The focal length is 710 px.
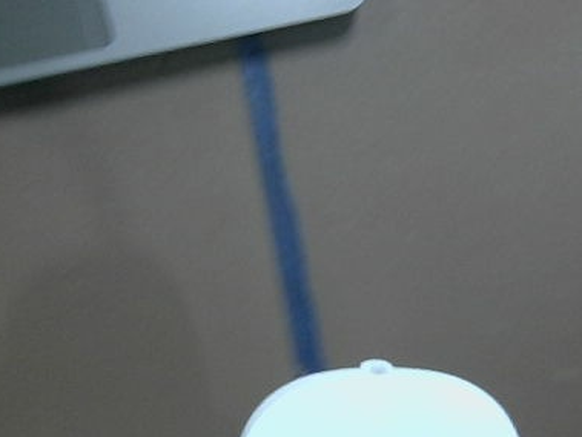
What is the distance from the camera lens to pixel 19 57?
8.54 inches

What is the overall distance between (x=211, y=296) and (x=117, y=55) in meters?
0.079

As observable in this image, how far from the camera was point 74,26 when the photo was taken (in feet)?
0.725

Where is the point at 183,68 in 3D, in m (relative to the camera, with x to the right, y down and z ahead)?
(-0.034, -0.047, 0.229)

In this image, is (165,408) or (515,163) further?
(515,163)

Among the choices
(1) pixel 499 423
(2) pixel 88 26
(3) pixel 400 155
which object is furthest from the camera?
(3) pixel 400 155

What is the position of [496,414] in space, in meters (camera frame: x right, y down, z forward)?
(0.036, 0.035, 0.123)

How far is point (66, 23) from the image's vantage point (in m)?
0.221

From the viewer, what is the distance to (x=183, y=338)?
225 mm

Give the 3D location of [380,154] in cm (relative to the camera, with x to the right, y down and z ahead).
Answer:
(3.0, -2.2, 24.3)

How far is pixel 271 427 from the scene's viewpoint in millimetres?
125

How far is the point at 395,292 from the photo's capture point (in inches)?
9.53

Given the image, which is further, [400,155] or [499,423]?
[400,155]

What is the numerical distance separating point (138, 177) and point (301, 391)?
11.7 centimetres

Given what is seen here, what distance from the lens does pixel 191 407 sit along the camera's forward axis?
22.5 cm

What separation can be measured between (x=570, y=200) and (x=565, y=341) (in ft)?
0.171

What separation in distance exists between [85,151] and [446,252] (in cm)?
12.4

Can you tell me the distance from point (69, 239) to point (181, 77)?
6.1 cm

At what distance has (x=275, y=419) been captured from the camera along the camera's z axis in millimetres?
126

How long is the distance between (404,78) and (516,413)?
12.6cm

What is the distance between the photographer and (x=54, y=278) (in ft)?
0.711

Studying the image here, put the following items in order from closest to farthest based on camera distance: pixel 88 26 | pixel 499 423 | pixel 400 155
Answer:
1. pixel 499 423
2. pixel 88 26
3. pixel 400 155

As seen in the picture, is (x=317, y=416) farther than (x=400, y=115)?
No
